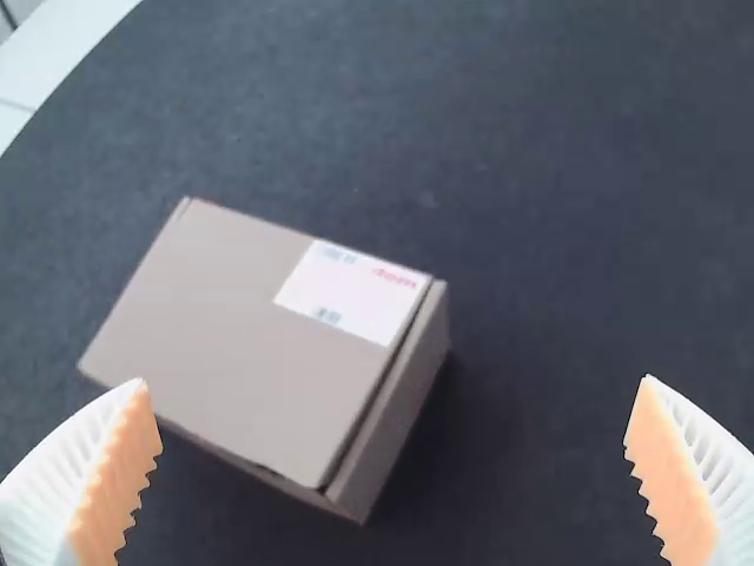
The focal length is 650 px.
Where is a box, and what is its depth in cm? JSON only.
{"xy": [289, 348], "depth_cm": 32.0}
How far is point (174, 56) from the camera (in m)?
0.60
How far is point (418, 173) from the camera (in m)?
0.49
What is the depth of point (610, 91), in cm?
50.8
